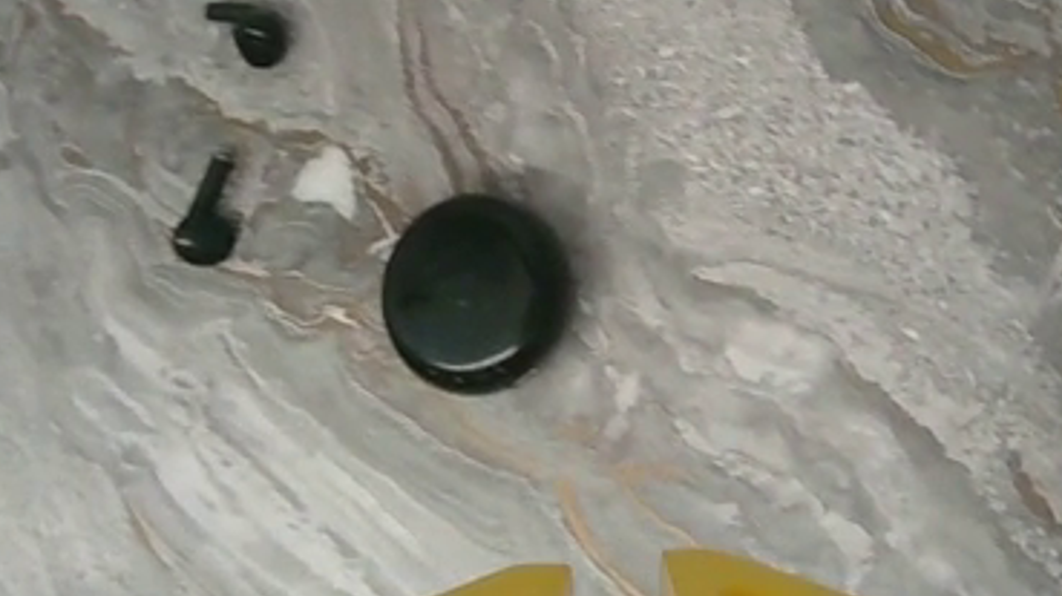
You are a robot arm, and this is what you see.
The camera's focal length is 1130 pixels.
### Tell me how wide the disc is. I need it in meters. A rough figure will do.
0.05 m

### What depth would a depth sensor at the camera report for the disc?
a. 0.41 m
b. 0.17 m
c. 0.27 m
c

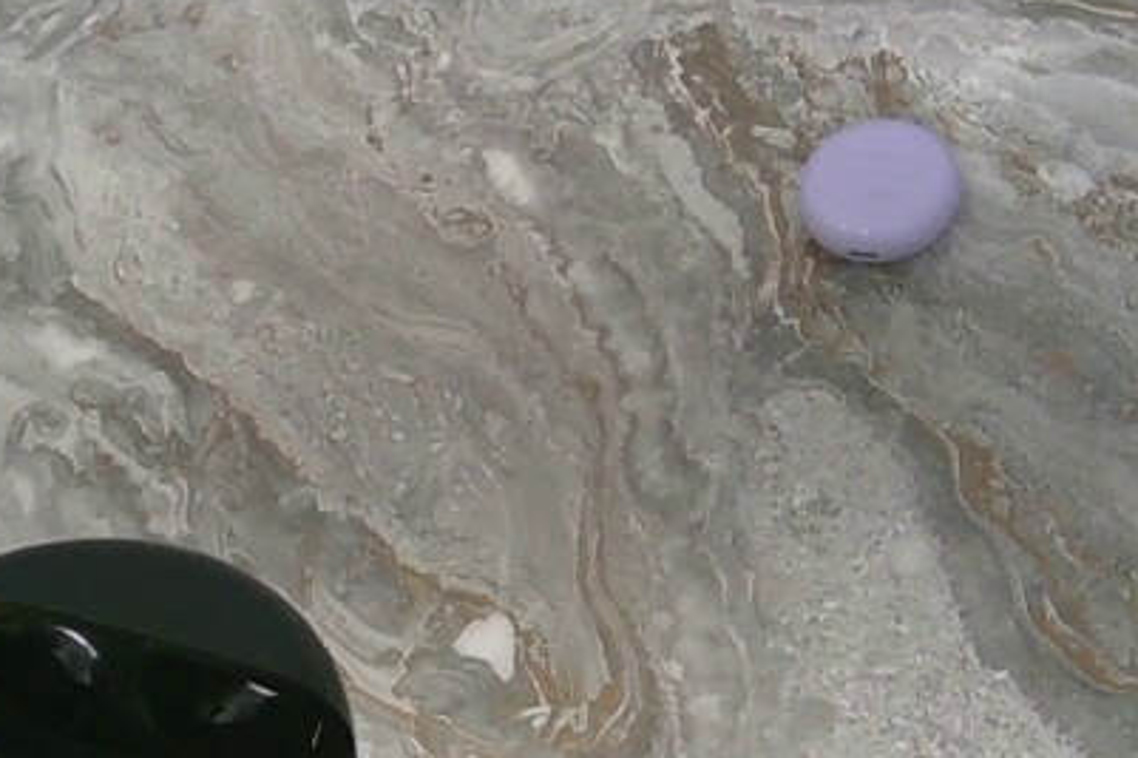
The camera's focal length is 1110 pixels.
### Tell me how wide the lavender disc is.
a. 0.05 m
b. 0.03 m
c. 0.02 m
a

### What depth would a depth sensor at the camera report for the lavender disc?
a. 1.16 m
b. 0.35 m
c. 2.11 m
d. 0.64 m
b

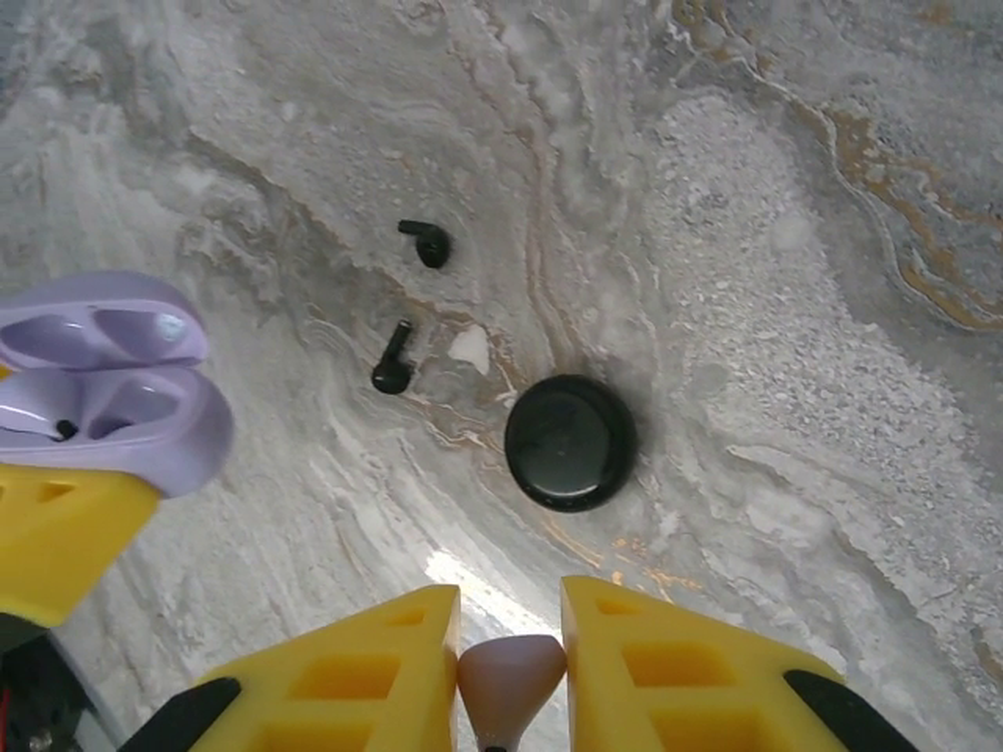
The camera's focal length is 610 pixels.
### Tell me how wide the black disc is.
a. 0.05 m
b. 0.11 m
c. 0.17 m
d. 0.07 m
a

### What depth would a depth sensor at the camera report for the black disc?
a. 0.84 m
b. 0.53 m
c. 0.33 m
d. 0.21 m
d

